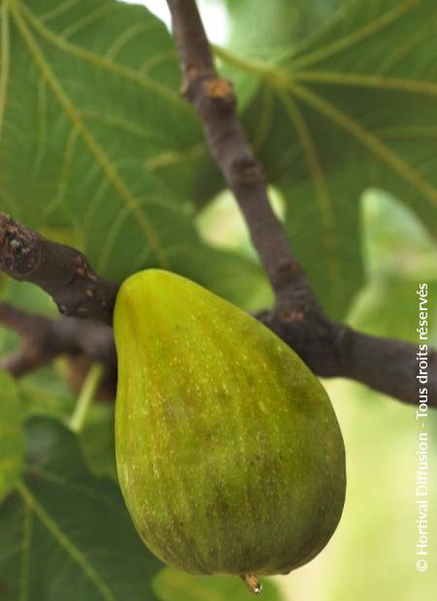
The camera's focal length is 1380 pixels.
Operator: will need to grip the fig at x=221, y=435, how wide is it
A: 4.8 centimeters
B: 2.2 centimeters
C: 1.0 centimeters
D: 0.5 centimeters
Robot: A
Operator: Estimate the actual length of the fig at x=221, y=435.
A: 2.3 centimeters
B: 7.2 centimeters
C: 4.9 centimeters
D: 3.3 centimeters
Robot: B
